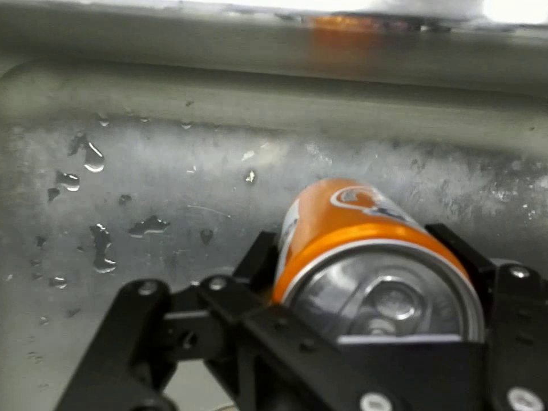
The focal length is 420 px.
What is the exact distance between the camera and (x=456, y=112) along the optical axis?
238mm

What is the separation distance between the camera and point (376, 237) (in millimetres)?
120

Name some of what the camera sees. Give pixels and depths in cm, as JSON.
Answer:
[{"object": "can", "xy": [376, 269], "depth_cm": 12.0}, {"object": "shiny silver lid", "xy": [334, 299], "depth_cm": 12.1}]

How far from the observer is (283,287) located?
0.404 ft

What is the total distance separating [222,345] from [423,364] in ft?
0.17

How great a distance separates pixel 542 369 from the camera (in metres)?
0.08

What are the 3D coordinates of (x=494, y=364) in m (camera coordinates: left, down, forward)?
(-0.041, 0.030, 0.078)

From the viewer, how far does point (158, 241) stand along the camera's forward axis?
0.27 meters

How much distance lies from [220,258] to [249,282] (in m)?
0.15

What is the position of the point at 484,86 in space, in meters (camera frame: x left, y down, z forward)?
(-0.106, -0.060, 0.210)

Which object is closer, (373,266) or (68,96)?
(373,266)

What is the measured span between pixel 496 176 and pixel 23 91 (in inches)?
11.32

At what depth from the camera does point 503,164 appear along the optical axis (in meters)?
0.24

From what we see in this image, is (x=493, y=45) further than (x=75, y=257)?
No

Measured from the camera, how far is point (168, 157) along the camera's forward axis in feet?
0.85

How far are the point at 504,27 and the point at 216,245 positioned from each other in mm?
196

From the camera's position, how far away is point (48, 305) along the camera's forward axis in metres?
0.28
